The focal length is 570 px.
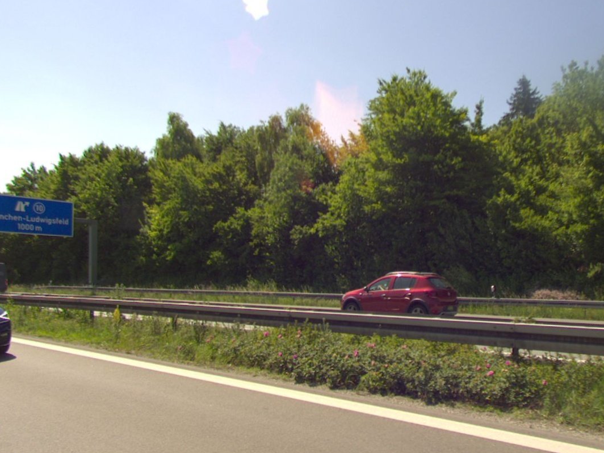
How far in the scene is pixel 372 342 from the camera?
8239 millimetres

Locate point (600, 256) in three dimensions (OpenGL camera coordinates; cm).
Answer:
(1465, -141, -2676)

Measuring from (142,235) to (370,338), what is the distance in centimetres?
4980

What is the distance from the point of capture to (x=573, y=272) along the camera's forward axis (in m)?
27.9

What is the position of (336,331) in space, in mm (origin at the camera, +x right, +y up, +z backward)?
(547, -1588, -8742)

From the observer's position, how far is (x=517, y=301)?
1540cm

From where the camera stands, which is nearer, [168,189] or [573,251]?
[573,251]

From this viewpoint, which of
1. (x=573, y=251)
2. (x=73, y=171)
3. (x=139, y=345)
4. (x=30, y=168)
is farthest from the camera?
(x=30, y=168)

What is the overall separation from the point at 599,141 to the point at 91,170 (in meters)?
52.6

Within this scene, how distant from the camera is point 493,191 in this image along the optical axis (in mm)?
32851

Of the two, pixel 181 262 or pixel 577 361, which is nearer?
pixel 577 361

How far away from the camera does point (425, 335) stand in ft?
24.8

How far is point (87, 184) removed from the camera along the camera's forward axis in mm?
63347

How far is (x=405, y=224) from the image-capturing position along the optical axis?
35.8 m

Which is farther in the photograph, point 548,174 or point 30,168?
point 30,168

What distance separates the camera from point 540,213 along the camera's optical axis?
98.8 feet

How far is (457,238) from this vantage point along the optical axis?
32.3 meters

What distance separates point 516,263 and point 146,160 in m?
47.7

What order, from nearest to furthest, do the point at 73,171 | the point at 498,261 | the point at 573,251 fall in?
the point at 573,251 → the point at 498,261 → the point at 73,171

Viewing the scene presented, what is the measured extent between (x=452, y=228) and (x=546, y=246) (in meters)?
6.32

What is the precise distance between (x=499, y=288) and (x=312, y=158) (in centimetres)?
3416

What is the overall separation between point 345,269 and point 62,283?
4406 centimetres

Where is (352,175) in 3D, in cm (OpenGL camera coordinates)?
(354, 335, -3898)
